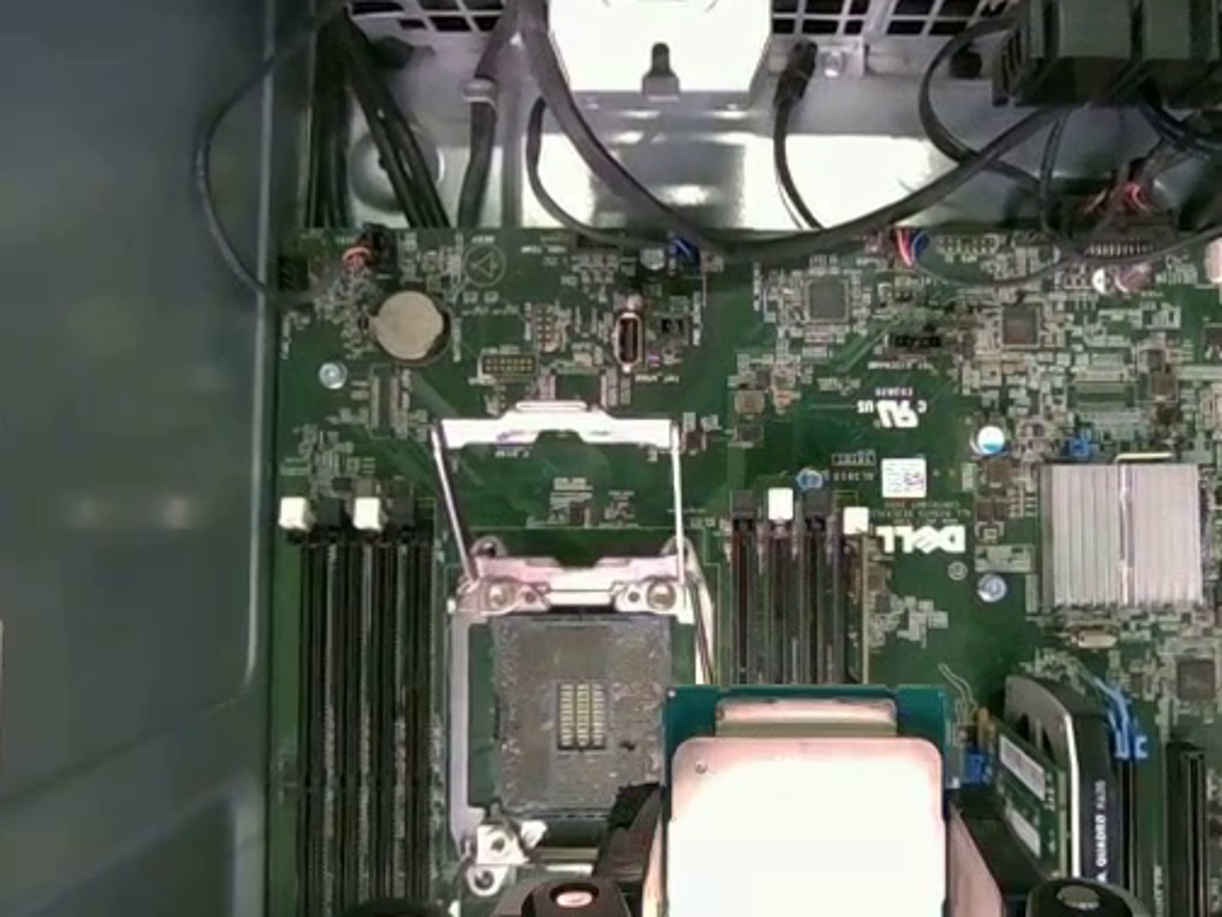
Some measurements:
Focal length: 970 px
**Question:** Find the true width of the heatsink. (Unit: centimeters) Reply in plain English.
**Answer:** 4.6 cm or so.

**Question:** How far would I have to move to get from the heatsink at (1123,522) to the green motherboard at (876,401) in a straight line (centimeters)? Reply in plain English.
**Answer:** It comes to 8.0 cm.

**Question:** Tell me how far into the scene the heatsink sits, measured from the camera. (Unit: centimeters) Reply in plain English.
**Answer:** I'd say 28.0 cm.

